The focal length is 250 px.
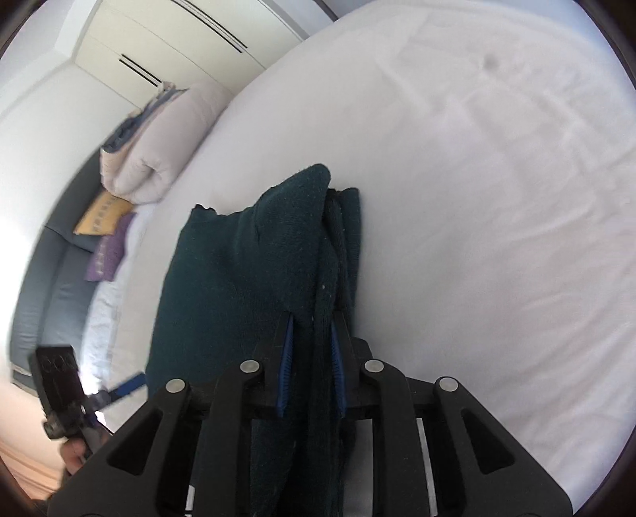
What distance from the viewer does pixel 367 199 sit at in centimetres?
15.1

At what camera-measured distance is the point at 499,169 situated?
3.73 inches

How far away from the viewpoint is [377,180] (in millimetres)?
153

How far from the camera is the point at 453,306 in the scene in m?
0.091

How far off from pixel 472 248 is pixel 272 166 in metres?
0.240

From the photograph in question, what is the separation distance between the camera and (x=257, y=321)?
0.133m

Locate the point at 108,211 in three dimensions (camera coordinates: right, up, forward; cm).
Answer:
(-114.9, 25.0, 101.5)

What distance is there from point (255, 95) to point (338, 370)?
808 millimetres

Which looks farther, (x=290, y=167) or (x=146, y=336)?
(x=146, y=336)

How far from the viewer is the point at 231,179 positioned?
354mm

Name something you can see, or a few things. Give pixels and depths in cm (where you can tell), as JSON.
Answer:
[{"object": "white wardrobe", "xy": [191, 48]}, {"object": "rolled duvet", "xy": [159, 135], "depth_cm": 78.2}, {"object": "grey sofa", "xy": [44, 302]}, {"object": "garment", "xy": [254, 271], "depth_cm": 14.9}]

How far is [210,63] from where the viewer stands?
1.534 m

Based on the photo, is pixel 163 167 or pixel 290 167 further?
pixel 163 167

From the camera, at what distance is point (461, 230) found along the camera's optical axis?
0.101m

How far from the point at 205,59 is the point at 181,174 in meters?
1.600

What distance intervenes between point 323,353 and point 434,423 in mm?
53

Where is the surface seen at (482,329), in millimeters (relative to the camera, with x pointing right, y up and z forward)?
(68, -29, 78)

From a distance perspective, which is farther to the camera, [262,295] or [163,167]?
[163,167]
